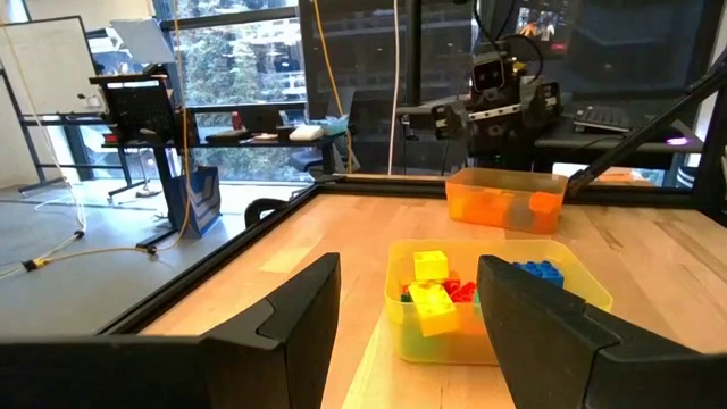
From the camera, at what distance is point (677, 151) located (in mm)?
779

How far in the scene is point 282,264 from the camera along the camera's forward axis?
0.520 m

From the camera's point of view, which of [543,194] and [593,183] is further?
[593,183]

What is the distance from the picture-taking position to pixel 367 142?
315.8cm

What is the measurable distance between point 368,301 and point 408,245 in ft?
0.268

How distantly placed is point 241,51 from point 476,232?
326.4 centimetres

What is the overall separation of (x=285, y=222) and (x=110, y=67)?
368.7cm

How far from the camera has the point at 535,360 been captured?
0.074m

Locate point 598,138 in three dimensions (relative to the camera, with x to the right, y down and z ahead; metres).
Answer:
(0.574, -0.174, 0.905)

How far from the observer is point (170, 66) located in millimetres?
2376

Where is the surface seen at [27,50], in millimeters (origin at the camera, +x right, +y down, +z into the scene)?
(-2609, -1214, 2807)

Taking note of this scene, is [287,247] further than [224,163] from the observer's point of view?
No

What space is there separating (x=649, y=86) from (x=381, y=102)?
5.932 feet

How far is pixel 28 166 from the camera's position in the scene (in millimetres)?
3780

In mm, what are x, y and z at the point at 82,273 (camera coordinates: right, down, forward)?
(-1867, 427, 2388)

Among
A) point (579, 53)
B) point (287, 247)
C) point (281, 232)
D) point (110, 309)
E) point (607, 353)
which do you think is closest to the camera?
point (607, 353)

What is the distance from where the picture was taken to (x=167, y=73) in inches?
88.04

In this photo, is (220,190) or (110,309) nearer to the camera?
(110,309)

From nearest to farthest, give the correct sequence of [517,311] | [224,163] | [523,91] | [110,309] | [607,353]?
[607,353]
[517,311]
[523,91]
[110,309]
[224,163]

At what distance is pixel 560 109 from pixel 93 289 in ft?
8.603

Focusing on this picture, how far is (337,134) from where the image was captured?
7.962ft

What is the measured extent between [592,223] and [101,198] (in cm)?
435.0

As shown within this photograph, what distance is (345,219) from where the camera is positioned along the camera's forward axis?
0.672m
